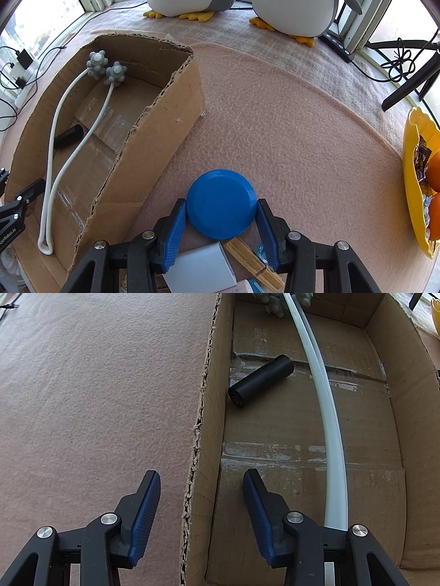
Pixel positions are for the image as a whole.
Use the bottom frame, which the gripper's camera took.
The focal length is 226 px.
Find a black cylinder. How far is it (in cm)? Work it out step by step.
Position in the image: (259, 381)
Endpoints: (255, 370), (268, 390)
Span in pixels = √((268 - 255)² + (390 - 370)²) = 24 px
Physical span ≈ 1.6 cm
Distance = focal length × physical span / span in pixels = 226 × 1.6 / 24 = 15.1 cm
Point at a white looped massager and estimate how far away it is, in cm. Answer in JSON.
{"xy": [319, 379], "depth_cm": 11.6}
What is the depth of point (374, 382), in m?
0.161
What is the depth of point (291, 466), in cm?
13.2
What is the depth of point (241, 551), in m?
0.111
